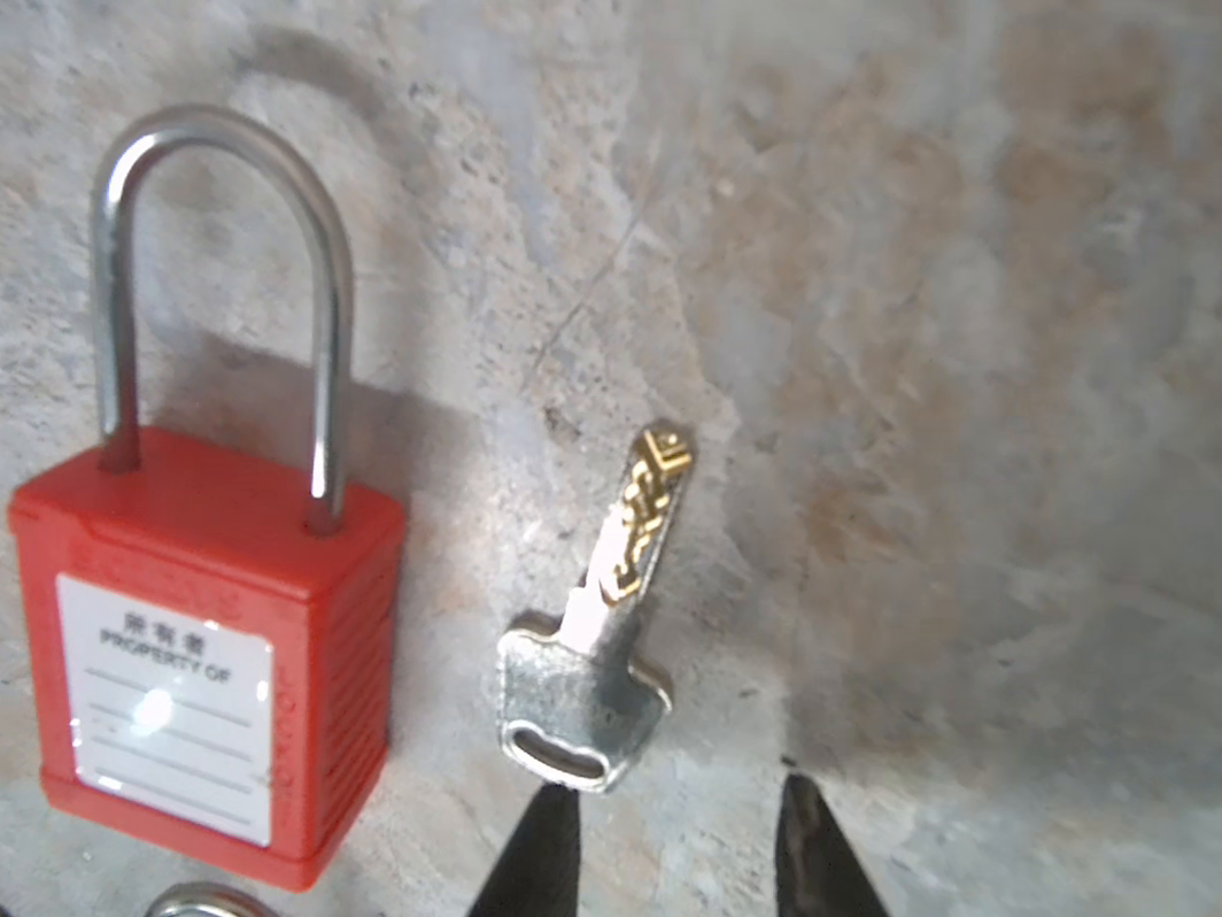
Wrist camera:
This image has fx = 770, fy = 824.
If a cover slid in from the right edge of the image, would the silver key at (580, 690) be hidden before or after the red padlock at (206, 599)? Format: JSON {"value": "before"}
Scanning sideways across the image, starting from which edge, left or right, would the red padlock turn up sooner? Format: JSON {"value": "left"}
